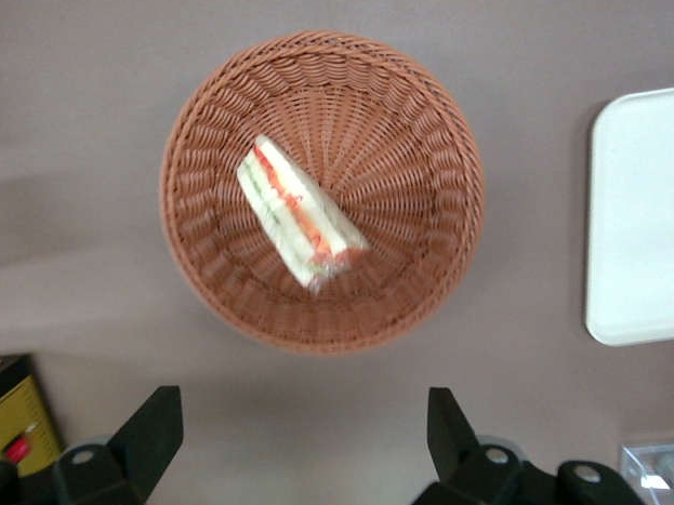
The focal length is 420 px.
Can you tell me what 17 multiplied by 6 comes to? 17 multiplied by 6 is 102.
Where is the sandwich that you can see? The sandwich is inside the round wicker basket.
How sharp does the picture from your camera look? Fairly clear, slightly soft
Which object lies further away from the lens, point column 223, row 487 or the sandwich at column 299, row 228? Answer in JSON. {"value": "point column 223, row 487"}
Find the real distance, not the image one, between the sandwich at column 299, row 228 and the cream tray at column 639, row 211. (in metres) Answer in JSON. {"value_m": 0.357}
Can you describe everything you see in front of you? I'm looking down at a plain grey surface with a round woven basket holding a wrapped sandwich. A white tray is partly visible on the right, and a yellow and black object and a clear plastic item sit near the lower corners. Two black gripper fingers reach in from the bottom edge.
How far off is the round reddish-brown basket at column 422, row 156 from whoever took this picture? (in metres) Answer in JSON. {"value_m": 0.408}
